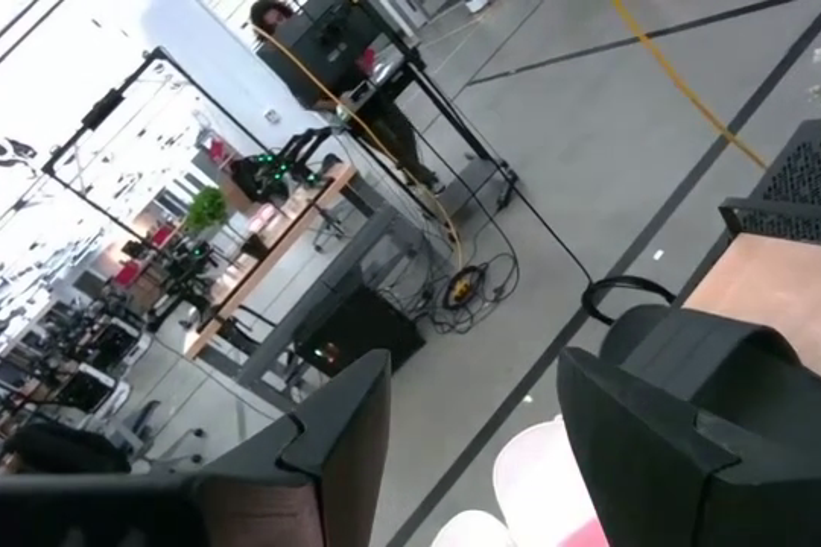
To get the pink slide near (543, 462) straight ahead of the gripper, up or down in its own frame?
down
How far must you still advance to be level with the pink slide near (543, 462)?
approx. 18.9 cm
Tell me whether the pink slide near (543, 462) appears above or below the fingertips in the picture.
below
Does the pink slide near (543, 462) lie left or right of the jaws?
right
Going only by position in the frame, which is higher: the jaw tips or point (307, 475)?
the jaw tips
